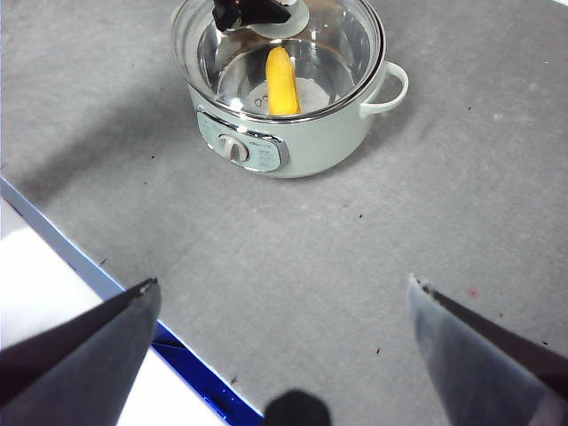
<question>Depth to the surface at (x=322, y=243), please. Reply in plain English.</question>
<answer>The camera is separated from the surface at (x=322, y=243) by 50.6 cm.</answer>
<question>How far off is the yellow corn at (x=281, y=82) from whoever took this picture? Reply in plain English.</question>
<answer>The distance from the camera to the yellow corn at (x=281, y=82) comes out to 51.4 cm.</answer>
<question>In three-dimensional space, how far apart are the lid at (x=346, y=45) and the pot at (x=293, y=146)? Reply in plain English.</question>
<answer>The lid at (x=346, y=45) and the pot at (x=293, y=146) are 17.1 cm apart.</answer>
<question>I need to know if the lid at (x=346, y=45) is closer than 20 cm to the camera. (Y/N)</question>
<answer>N</answer>
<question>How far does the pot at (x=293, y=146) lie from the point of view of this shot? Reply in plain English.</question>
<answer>Measured from the camera, the pot at (x=293, y=146) is 45.5 cm away.</answer>
